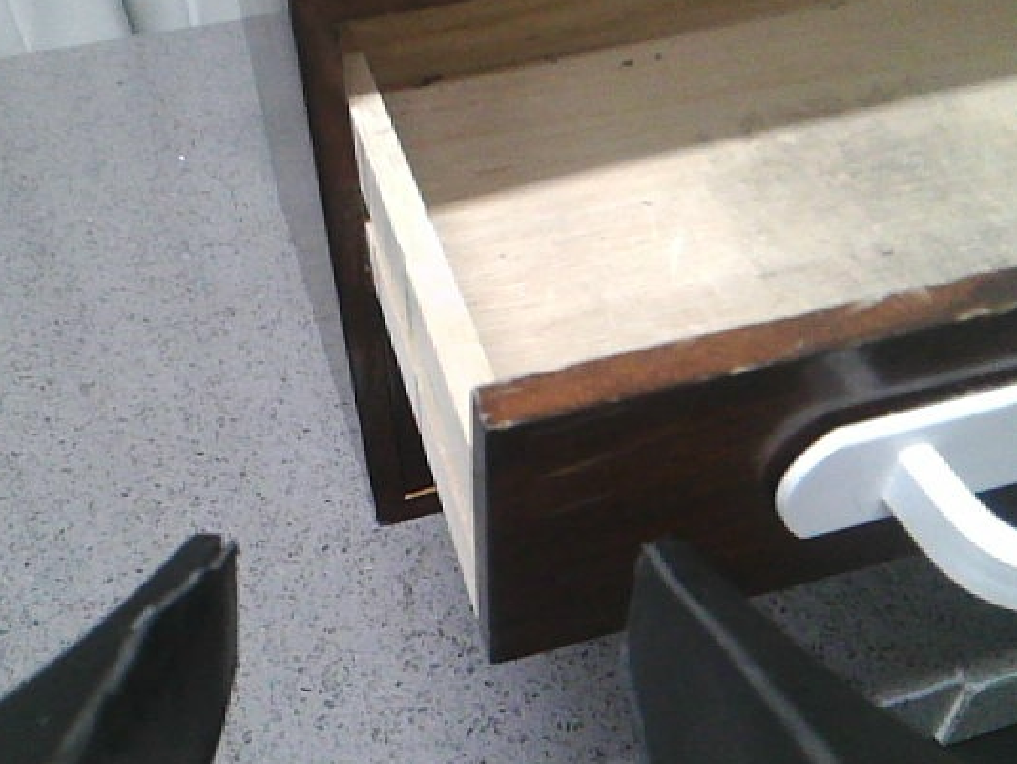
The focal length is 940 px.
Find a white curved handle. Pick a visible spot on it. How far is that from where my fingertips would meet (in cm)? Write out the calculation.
Where the fingertips would meet: pixel (431, 604), depth: about 11.6 cm
White curved handle: pixel (930, 489), depth: about 16.8 cm
Ahead = object depth - fingertip depth = 16.8 - 11.6 = 5.2 cm
Right of the fingertips: about 8.8 cm
Down from the fingertips: about -0.6 cm
Straight-line distance = sqrt(ahead^2 + right^2 + down^2) = sqrt(5.2^2 + 8.8^2 + (-0.6)^2) = 10.2 cm
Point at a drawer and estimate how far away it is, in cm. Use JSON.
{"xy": [622, 489], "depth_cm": 17.0}
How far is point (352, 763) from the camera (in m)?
0.303
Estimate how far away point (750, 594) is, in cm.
20.3
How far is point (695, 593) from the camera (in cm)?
9.7
